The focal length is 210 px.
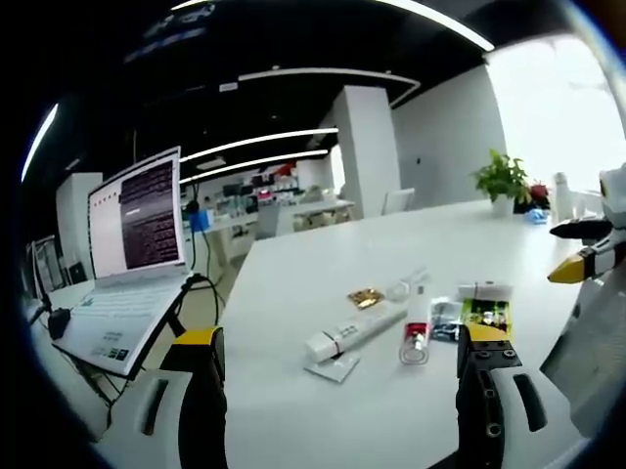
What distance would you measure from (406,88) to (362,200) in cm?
212.5

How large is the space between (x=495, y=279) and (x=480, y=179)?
0.855m

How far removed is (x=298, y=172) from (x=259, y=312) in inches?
204.35

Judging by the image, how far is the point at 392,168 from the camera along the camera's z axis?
9.393 ft

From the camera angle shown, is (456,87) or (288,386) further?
(456,87)

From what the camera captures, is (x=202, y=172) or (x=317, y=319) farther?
(x=202, y=172)

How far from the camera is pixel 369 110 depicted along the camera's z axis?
254.0 centimetres

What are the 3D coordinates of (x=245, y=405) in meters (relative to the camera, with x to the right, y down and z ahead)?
(-0.113, 0.211, 0.184)

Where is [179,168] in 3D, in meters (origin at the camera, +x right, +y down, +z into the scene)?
(-0.290, -0.135, 0.291)

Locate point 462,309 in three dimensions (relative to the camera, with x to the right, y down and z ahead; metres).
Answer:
(0.226, 0.121, 0.301)

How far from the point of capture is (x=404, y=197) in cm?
148.0

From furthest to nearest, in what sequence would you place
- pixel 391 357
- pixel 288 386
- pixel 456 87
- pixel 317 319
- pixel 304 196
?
pixel 304 196 > pixel 456 87 > pixel 317 319 > pixel 391 357 > pixel 288 386

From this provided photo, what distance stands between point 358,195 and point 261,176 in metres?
3.000

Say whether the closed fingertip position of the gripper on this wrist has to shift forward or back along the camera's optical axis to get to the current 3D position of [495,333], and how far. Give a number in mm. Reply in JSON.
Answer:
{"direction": "back", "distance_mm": 47}

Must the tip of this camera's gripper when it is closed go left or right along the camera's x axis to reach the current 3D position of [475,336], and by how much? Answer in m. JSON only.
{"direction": "right", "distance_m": 0.076}

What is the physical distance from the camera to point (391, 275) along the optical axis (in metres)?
0.500

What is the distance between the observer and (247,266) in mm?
723

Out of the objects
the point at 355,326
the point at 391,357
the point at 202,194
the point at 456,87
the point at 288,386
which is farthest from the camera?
the point at 202,194

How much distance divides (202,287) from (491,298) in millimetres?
2942

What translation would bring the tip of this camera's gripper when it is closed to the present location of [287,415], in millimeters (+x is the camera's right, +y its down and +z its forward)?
(-53, 155, 49)

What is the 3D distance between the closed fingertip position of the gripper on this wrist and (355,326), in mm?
188

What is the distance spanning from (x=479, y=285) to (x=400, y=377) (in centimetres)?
23.4

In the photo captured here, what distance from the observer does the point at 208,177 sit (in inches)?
189.77

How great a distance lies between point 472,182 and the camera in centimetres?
220.5

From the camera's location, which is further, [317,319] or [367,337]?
[317,319]

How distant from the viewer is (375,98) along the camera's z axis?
250.0 cm

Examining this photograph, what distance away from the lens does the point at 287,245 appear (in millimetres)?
930
